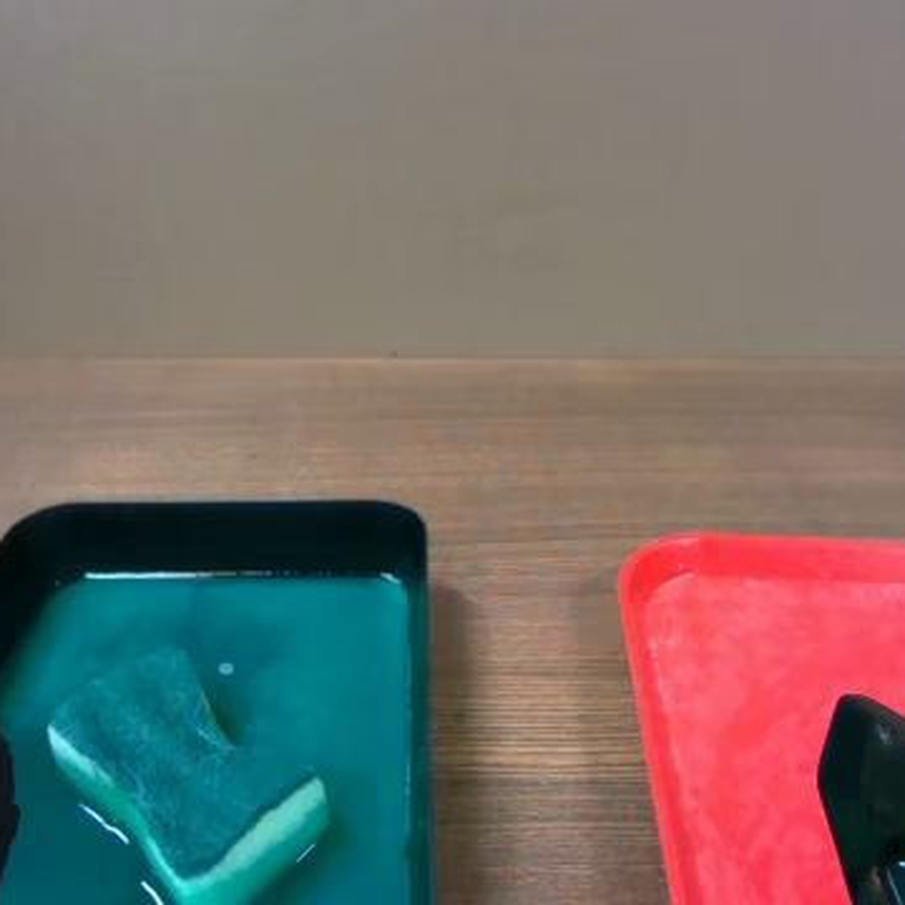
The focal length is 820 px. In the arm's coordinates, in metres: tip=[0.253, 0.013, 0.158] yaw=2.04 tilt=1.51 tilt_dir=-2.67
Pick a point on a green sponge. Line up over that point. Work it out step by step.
Green sponge: pixel (219, 808)
Spot straight below the gripper: below the picture
Gap right in the picture: about -0.061 m
Gap up in the picture: about 0.097 m
Picture right, in the arm's axes = (cos(yaw), sin(yaw)) = (cos(2.04), sin(2.04)) = (-0.452, 0.892)
Picture up, in the arm's axes = (-sin(yaw), cos(yaw)) = (-0.892, -0.452)
Move = gap right * picture right + gap up * picture up = -0.061 * (-0.452, 0.892) + 0.097 * (-0.892, -0.452) = (-0.059, -0.098) m
New position = tip + move = (0.253, 0.013) + (-0.059, -0.098) = (0.194, -0.085) m
Distance to move = sqrt((-0.059)^2 + (-0.098)^2) = 0.114 m
Already lined up (within 0.02 m)? 0.114 >= 0.02, so no
